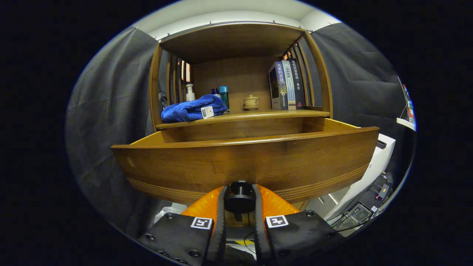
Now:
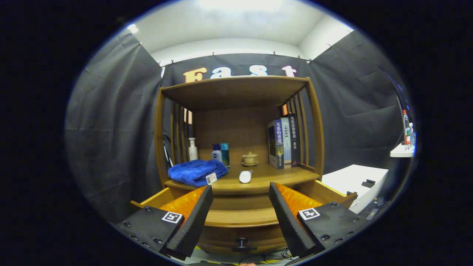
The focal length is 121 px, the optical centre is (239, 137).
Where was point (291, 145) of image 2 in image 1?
[294, 86]
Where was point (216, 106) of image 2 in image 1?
[214, 56]
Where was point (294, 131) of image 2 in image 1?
[296, 73]
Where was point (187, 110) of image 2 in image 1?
[185, 62]
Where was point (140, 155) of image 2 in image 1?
[139, 120]
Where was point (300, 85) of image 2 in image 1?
[298, 33]
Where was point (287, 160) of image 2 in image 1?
[291, 101]
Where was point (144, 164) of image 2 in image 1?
[143, 128]
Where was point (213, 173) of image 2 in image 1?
[210, 107]
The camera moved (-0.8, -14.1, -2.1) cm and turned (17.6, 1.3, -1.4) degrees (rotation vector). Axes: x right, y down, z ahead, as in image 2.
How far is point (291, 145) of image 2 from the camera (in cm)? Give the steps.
Same point in image 1: (294, 86)
Lens distortion: too large to triangulate
Estimated depth ~ 51.5 cm
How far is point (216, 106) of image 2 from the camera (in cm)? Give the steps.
Same point in image 1: (214, 56)
Lens distortion: too large to triangulate
Estimated depth ~ 66.8 cm
